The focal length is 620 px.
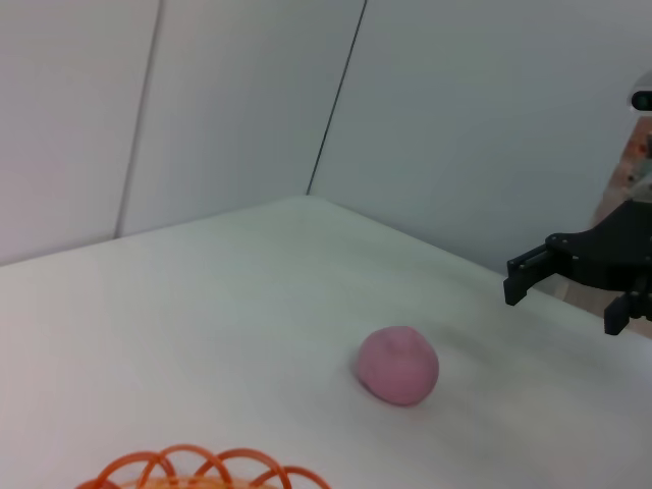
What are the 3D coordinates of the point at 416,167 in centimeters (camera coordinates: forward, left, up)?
(89.7, -14.0, 11.6)

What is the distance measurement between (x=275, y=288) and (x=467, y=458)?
248 mm

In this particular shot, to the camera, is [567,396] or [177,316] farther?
[567,396]

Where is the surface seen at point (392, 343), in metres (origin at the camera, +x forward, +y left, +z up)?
(0.474, -0.056, -0.074)

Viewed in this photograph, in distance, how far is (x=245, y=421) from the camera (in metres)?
0.41

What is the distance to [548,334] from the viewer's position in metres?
0.70

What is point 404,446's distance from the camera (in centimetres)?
43.4

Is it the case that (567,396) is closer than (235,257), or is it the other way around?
(567,396)

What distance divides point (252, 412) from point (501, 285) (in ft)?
1.61

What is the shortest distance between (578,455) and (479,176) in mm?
459

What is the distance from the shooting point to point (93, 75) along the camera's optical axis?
0.51m

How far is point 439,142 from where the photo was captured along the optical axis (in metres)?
0.88

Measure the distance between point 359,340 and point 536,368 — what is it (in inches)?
7.38

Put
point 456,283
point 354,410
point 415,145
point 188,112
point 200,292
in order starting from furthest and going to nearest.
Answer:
point 415,145, point 456,283, point 188,112, point 200,292, point 354,410

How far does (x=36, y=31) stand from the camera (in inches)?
17.66

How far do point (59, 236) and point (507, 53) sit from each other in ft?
1.96

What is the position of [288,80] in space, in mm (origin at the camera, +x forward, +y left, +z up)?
(777, 38, 208)

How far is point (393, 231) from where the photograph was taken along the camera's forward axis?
2.984 feet

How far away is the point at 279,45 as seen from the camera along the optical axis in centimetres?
72.7

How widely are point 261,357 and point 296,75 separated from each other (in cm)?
43.0

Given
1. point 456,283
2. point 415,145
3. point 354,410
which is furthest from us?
point 415,145

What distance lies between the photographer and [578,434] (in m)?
0.52

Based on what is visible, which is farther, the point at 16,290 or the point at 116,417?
the point at 16,290
